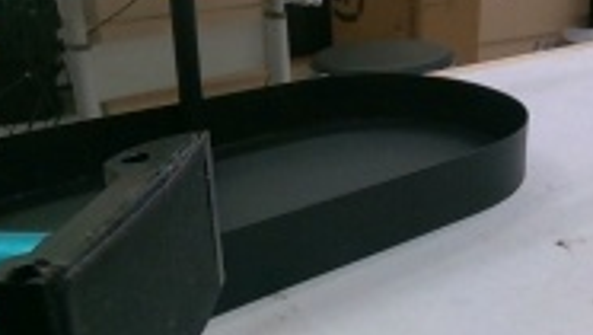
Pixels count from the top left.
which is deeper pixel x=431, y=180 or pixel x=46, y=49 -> pixel x=46, y=49
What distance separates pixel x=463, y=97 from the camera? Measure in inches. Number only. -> 15.6
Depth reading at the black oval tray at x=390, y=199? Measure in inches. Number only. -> 10.7
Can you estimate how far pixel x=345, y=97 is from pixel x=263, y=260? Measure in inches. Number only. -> 7.7
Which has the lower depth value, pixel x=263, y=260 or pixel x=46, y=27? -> pixel x=263, y=260
